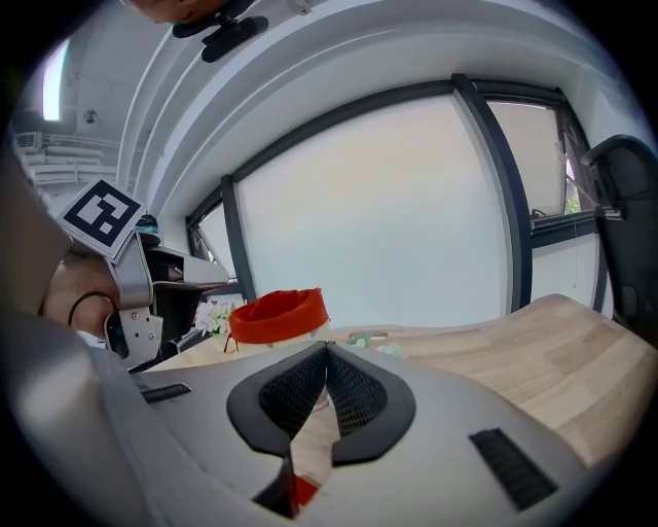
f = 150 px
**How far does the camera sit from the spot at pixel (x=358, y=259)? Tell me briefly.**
Approximately 0.796 m.

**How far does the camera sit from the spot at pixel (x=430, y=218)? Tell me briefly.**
Approximately 0.636 m.

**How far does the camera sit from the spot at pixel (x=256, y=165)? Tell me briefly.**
Approximately 0.929 m.

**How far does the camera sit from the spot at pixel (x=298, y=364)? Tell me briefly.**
Approximately 0.076 m.

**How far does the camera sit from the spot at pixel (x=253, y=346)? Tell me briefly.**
Approximately 0.195 m.

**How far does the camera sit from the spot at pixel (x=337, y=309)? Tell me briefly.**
Approximately 0.882 m.

